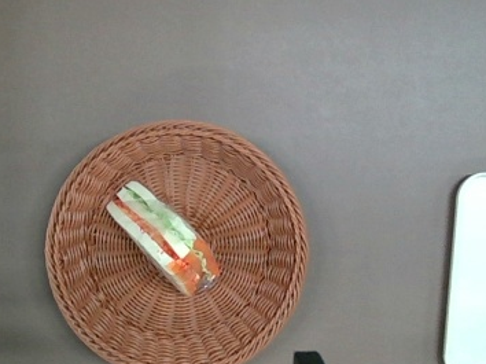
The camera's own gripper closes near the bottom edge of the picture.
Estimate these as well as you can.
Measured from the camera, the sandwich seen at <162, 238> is 536 millimeters away.
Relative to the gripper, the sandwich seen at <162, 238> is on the left.
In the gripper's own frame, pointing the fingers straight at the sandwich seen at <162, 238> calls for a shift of 34 millimeters to the left and 66 millimeters down.
